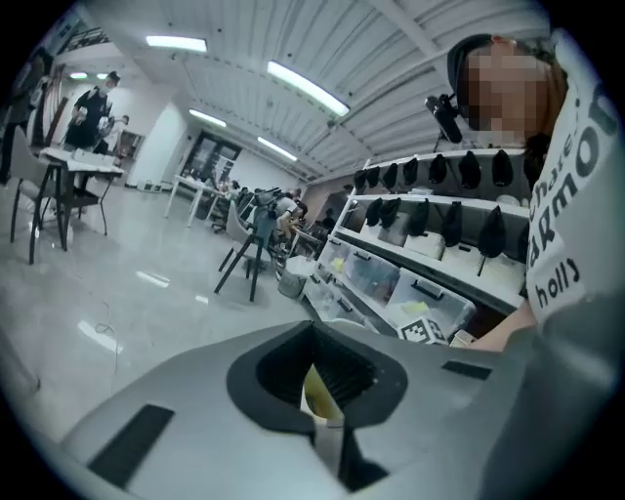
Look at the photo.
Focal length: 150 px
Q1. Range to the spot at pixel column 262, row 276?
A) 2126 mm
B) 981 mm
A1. A

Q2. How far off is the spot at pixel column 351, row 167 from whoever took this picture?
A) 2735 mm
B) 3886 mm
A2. B

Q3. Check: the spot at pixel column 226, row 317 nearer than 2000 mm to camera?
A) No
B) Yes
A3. B

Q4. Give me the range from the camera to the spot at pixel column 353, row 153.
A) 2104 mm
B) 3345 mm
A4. B

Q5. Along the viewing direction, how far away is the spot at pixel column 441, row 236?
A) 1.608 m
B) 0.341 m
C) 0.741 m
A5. C

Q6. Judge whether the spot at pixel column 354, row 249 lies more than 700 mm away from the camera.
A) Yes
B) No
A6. A

